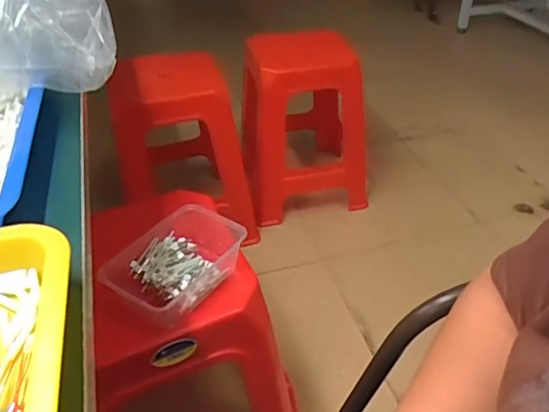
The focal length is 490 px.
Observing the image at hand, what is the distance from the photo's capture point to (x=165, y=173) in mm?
1559

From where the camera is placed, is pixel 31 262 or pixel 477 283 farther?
pixel 477 283

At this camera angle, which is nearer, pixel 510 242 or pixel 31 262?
pixel 31 262

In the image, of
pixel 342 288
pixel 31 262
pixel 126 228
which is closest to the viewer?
pixel 31 262

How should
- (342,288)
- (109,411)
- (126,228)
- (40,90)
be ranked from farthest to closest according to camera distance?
1. (342,288)
2. (126,228)
3. (109,411)
4. (40,90)

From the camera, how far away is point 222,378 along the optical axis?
94.5 centimetres

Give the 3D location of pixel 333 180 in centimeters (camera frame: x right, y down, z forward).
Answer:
(16.9, -7.4, 139.7)

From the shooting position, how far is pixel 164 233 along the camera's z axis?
0.694 m

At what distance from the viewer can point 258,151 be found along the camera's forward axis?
1.403m

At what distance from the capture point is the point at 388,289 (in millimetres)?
1482

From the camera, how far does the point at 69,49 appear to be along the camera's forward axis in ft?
1.626

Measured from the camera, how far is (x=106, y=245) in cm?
91.8

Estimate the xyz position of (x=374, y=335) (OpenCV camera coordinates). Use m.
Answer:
(0.309, 0.399, 1.495)

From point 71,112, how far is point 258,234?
2.913ft

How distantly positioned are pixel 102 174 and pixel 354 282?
2.482 feet

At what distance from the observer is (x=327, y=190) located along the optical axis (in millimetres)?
1430

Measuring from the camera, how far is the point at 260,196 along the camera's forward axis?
147.7cm

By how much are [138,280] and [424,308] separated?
1.177ft

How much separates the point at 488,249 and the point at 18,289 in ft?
4.694

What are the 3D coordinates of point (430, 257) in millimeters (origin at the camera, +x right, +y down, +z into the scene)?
(483, 158, 1493)

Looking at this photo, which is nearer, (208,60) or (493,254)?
(208,60)

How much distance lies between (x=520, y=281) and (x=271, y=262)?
3.464 feet

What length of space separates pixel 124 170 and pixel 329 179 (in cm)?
55.7
